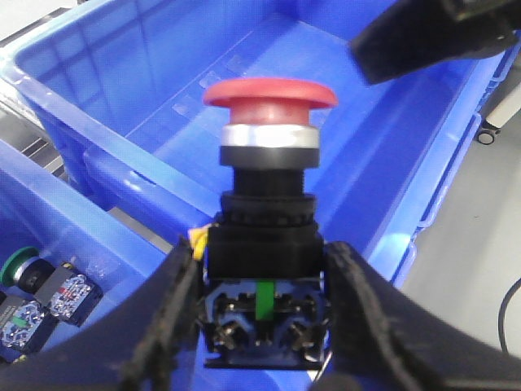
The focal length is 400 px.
The red mushroom-capped push button is approximately 1.2 centimetres in width.
Based on the photo, the length of the red mushroom-capped push button is estimated at 3.8 centimetres.
In camera coordinates, the red mushroom-capped push button has a depth of 10.8 centimetres.
